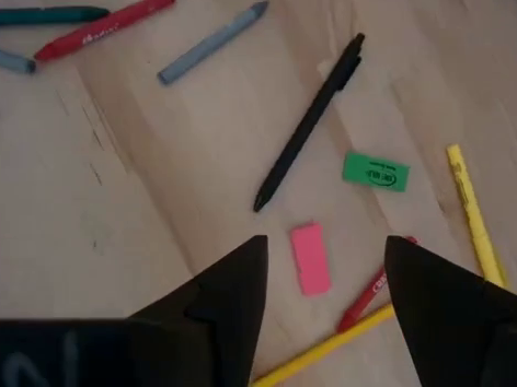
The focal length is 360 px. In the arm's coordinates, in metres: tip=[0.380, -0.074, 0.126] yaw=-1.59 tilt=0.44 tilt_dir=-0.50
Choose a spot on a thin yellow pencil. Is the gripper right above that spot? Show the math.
Thin yellow pencil: pixel (472, 212)
Spot straight below the gripper: (274, 229)
Offset right in the picture ~ 0.158 m
Offset up in the picture ~ 0.010 m
Picture right, in the arm's axes = (cos(yaw), sin(yaw)) = (cos(-1.59), sin(-1.59)) = (-0.019, -1.000)
Picture up, in the arm's axes = (-sin(yaw), cos(yaw)) = (1.000, -0.019)
Move = offset right * picture right + offset up * picture up = 0.158 * (-0.019, -1.000) + 0.010 * (1.000, -0.019) = (0.007, -0.158) m
New position = tip + move = (0.380, -0.074) + (0.007, -0.158) = (0.387, -0.232) m
Length of the move = sqrt(0.007**2 + (-0.158)**2) = 0.158 m
Lined up (within 0.02 m)? 0.158 >= 0.02, so no
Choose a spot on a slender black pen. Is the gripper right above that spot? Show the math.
Slender black pen: pixel (308, 120)
Spot straight below the gripper: (274, 229)
Offset right in the picture ~ 0.023 m
Offset up in the picture ~ 0.073 m
Picture right, in the arm's axes = (cos(yaw), sin(yaw)) = (cos(-1.59), sin(-1.59)) = (-0.019, -1.000)
Picture up, in the arm's axes = (-sin(yaw), cos(yaw)) = (1.000, -0.019)
Move = offset right * picture right + offset up * picture up = 0.023 * (-0.019, -1.000) + 0.073 * (1.000, -0.019) = (0.073, -0.024) m
New position = tip + move = (0.380, -0.074) + (0.073, -0.024) = (0.453, -0.098) m
Length of the move = sqrt(0.073**2 + (-0.024)**2) = 0.077 m
Lined up (within 0.02 m)? 0.077 >= 0.02, so no
